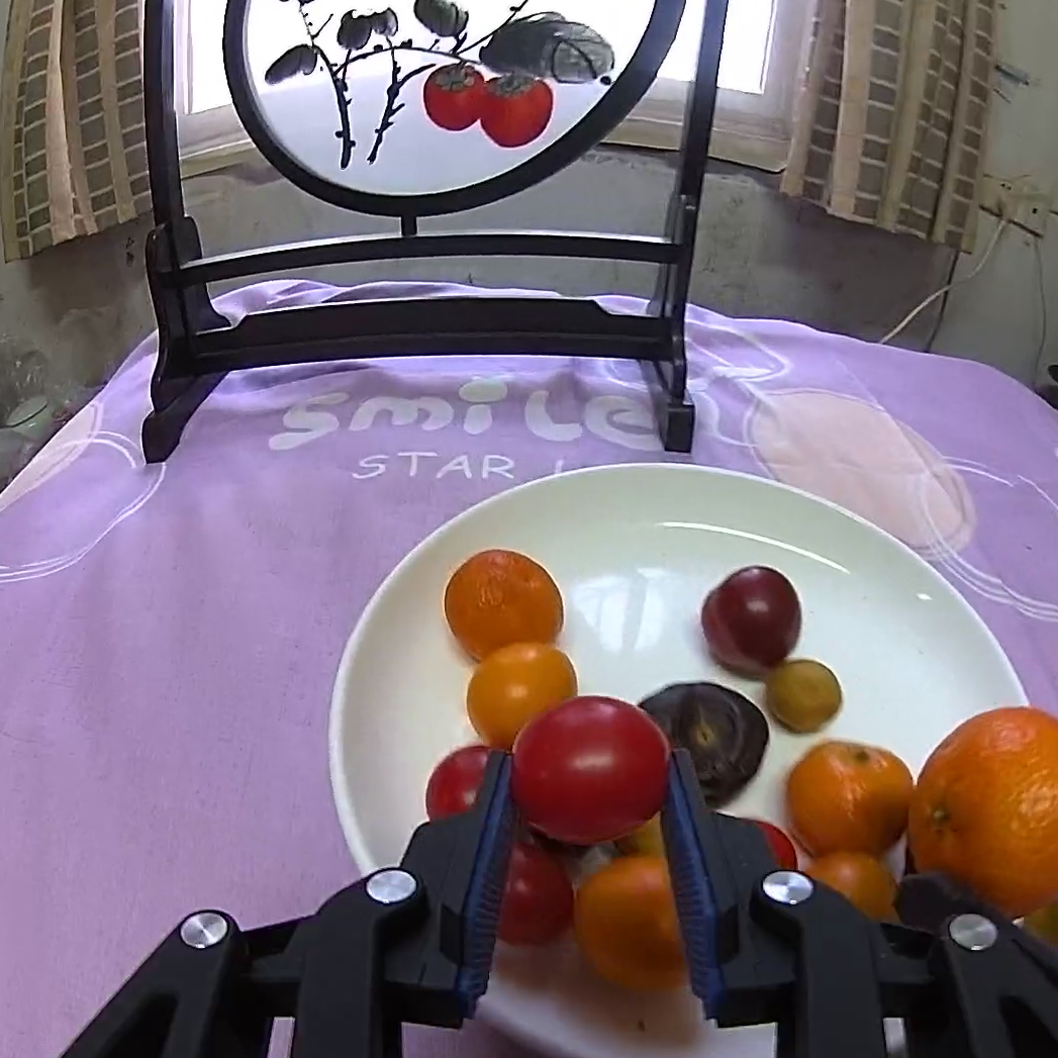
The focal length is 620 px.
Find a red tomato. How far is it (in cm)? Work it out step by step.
Pixel: (592, 762)
Edge pixels: (513, 766), (666, 775)
Size in pixels = sqrt((666 - 513)^2 + (775 - 766)^2) = 153 px
Physical size ≈ 2.8 cm
Depth = focal length * physical size / size in pixels = 620 * 2.8 / 153 = 11.3 cm
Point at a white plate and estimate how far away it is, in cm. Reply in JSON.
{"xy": [632, 543], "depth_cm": 27.4}
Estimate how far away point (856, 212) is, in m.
0.641
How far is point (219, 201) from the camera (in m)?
0.714
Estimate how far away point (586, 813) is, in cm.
10.7
